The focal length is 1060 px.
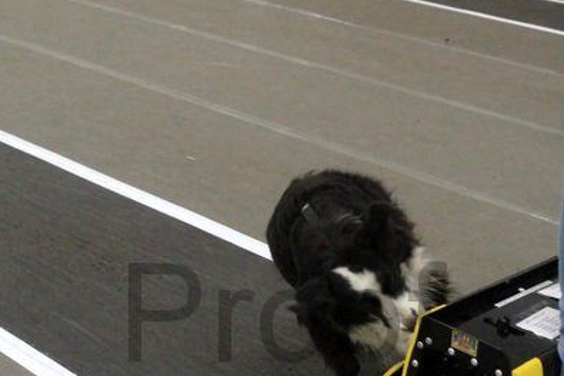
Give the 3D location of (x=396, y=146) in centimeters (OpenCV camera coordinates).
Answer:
(57, -21, 527)

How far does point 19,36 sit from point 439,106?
2993 millimetres

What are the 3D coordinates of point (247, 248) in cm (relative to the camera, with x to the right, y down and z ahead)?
(-13, 23, 411)

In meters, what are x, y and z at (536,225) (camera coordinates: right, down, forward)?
(1.05, 0.15, 4.38)

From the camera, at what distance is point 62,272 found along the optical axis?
3873mm

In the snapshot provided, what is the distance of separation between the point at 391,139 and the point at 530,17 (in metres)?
3.10

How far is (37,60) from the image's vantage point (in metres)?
6.62

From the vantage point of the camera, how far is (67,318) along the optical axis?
3552 millimetres

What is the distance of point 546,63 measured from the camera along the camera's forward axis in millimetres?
6802

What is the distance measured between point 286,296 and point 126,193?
1.19 meters

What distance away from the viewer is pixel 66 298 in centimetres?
369

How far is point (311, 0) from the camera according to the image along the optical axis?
8.34 metres

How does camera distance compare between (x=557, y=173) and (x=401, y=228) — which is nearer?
(x=401, y=228)

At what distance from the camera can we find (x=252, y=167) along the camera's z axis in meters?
4.95

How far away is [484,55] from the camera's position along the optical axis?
6.97m

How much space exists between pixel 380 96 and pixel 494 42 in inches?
63.1

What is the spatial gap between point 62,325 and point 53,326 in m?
0.03

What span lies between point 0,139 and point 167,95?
3.63 ft

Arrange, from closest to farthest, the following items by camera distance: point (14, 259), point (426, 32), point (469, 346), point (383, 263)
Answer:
point (469, 346), point (383, 263), point (14, 259), point (426, 32)

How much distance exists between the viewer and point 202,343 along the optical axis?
3424mm

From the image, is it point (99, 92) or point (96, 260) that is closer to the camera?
point (96, 260)

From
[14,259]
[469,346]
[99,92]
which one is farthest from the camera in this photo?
[99,92]

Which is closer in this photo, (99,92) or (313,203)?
(313,203)
